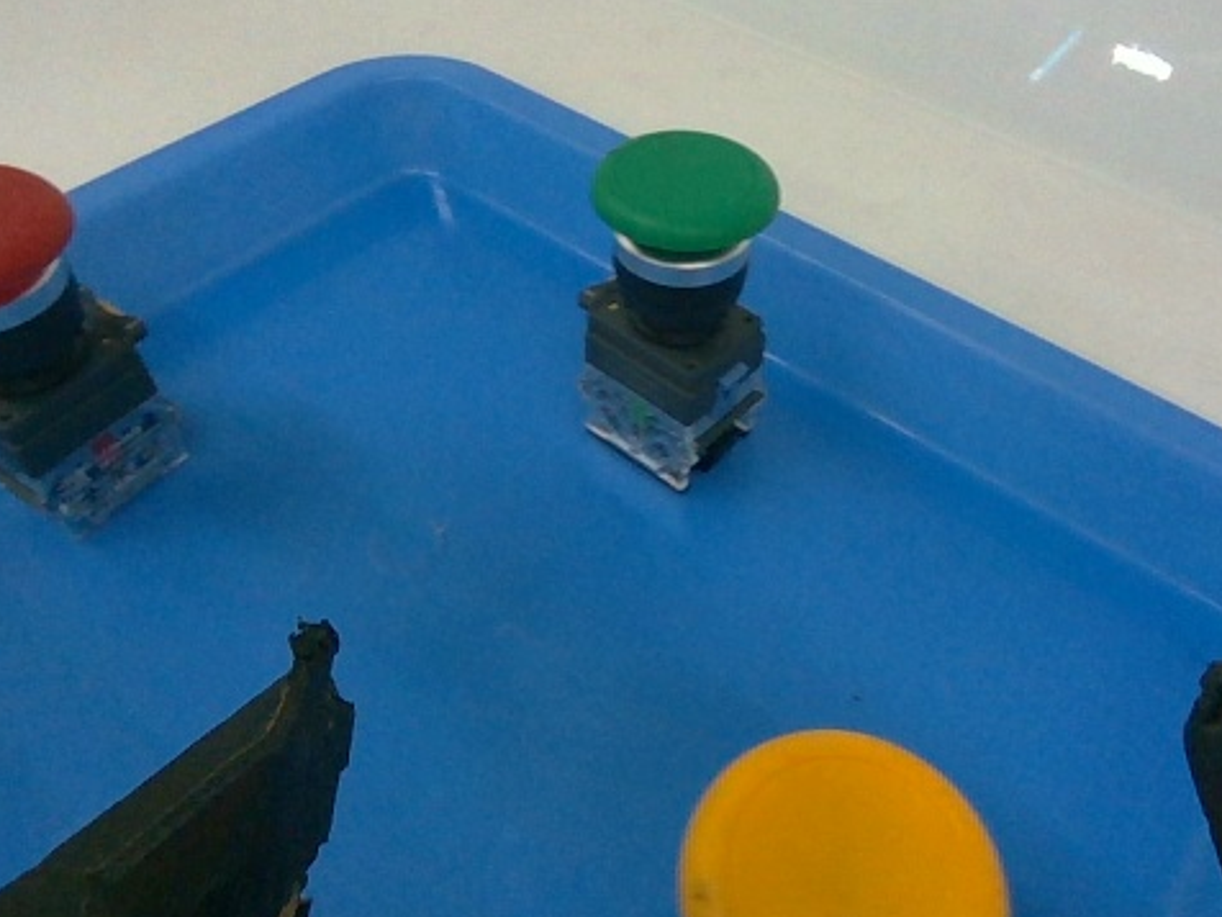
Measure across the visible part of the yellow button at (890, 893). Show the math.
Actual span ≈ 3.8 cm
Edge pixels: (681, 893), (1007, 893)
Span in pixels = 1007 - 681 = 326 px
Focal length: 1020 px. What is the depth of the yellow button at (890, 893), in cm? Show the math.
Depth = focal length × actual span / span in pixels = 1020 × 3.8 / 326 = 11.9 cm
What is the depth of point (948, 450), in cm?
26.0
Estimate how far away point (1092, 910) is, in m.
0.189
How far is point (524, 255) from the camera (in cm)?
30.8
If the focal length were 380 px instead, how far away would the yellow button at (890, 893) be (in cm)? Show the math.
Depth = focal length × actual span / span in pixels = 380 × 3.8 / 326 = 4.4 cm
